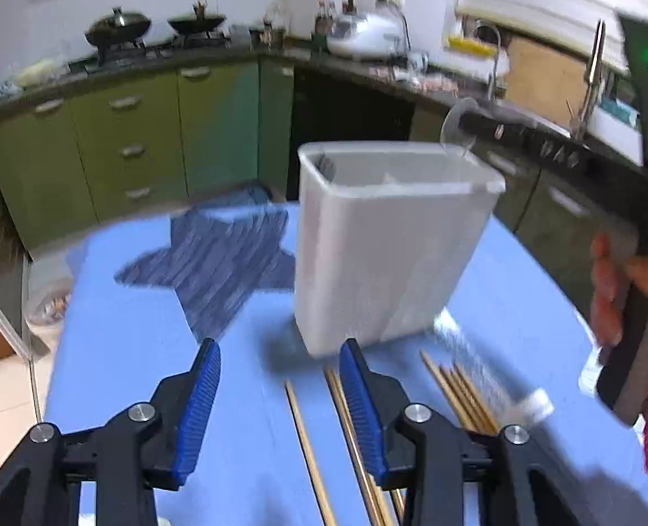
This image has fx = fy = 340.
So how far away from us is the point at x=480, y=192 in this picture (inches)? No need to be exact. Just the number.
8
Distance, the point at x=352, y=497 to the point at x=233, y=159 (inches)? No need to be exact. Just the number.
66
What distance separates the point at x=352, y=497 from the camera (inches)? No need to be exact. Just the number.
8
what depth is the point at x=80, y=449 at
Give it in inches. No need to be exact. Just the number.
2
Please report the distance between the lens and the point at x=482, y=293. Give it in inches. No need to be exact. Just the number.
14
